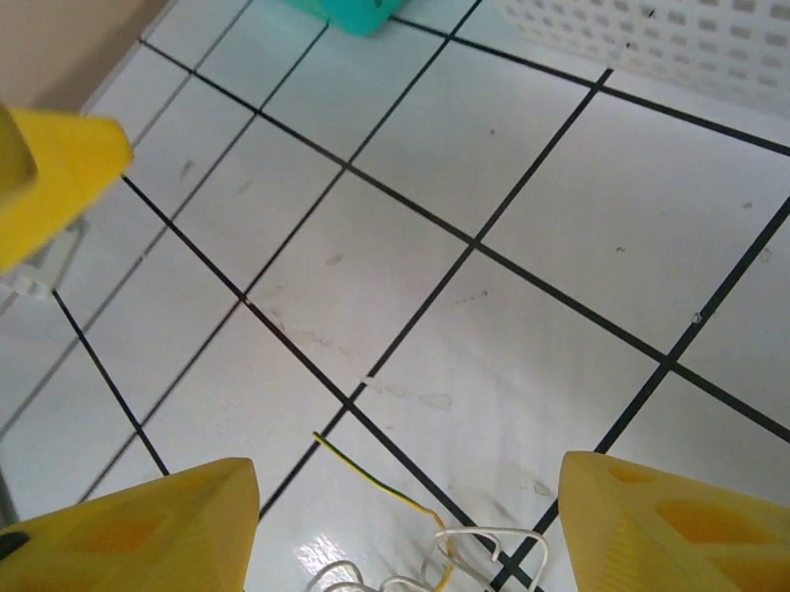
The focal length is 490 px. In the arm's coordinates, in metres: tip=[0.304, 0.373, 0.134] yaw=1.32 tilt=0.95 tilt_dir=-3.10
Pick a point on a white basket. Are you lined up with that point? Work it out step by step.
White basket: pixel (722, 48)
Where the gripper would land if it went straight down: (518, 500)
Error right in the picture ≈ 0.100 m
Error up in the picture ≈ 0.143 m
Picture right, in the arm's axes = (cos(yaw), sin(yaw)) = (cos(1.32), sin(1.32)) = (0.248, 0.969)
Picture up, in the arm's axes = (-sin(yaw), cos(yaw)) = (-0.969, 0.248)
Move = error right × picture right + error up × picture up = 0.100 × (0.248, 0.969) + 0.143 × (-0.969, 0.248) = (-0.114, 0.132) m
New position = tip + move = (0.304, 0.373) + (-0.114, 0.132) = (0.190, 0.505) m
Distance to move = √((-0.114)² + 0.132²) = 0.174 m
Lined up (within 0.02 m)? 0.174 ≥ 0.02, so no
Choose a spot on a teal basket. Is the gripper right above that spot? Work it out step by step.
Teal basket: pixel (358, 17)
Where the gripper would land if it went straight down: (518, 500)
Error right in the picture ≈ -0.056 m
Error up in the picture ≈ 0.272 m
Picture right, in the arm's axes = (cos(yaw), sin(yaw)) = (cos(1.32), sin(1.32)) = (0.248, 0.969)
Picture up, in the arm's axes = (-sin(yaw), cos(yaw)) = (-0.969, 0.248)
Move = error right × picture right + error up × picture up = -0.056 × (0.248, 0.969) + 0.272 × (-0.969, 0.248) = (-0.277, 0.013) m
New position = tip + move = (0.304, 0.373) + (-0.277, 0.013) = (0.027, 0.386) m
Distance to move = √((-0.277)² + 0.013²) = 0.277 m
Lined up (within 0.02 m)? 0.277 ≥ 0.02, so no
